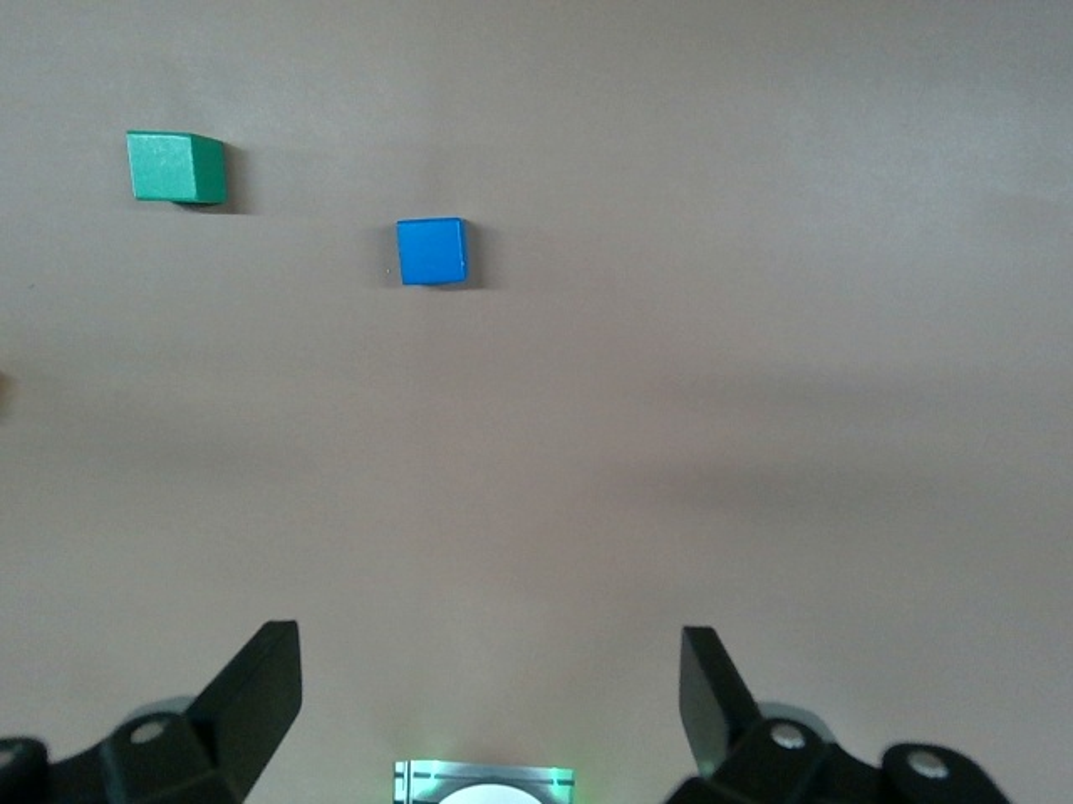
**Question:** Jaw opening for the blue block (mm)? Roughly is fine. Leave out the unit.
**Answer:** 56

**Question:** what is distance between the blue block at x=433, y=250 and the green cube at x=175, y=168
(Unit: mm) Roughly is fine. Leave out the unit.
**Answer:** 201

